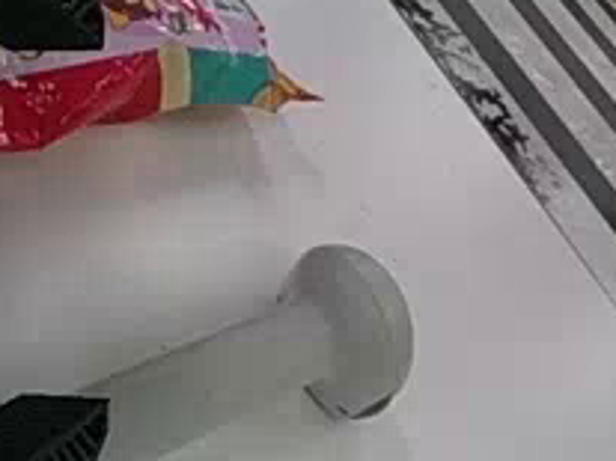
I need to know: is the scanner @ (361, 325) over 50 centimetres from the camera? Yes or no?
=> no
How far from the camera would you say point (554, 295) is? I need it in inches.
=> 18.2
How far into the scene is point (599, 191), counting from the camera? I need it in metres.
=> 2.681
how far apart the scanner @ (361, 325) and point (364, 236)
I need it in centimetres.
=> 15.3
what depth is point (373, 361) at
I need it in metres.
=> 0.233
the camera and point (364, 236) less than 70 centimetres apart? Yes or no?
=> yes
